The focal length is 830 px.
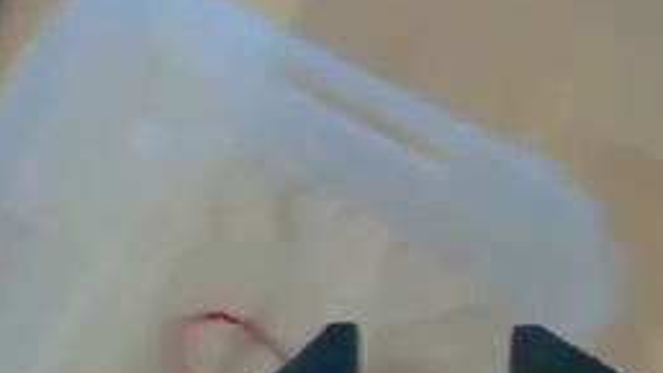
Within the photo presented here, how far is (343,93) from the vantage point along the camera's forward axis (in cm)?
26.8

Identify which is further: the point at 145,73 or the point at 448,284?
the point at 145,73

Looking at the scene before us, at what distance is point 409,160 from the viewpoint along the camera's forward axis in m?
0.261

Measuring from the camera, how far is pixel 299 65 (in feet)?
0.892

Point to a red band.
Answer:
(212, 345)

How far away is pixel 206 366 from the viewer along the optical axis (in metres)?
0.249

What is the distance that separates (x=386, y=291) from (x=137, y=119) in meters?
0.098

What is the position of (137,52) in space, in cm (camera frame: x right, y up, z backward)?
(-6.4, 4.4, -27.7)

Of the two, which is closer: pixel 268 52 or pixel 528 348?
pixel 528 348

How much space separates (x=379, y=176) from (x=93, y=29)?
0.356 ft

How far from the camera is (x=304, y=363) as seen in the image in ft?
0.301

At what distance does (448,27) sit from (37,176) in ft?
0.464

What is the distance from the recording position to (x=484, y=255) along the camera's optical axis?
252 millimetres

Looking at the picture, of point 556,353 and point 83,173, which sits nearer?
point 556,353

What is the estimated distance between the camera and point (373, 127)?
265 mm

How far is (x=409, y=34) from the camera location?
10.70 inches

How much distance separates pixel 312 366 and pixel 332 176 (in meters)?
0.173

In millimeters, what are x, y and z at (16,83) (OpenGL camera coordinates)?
(-105, 34, -278)
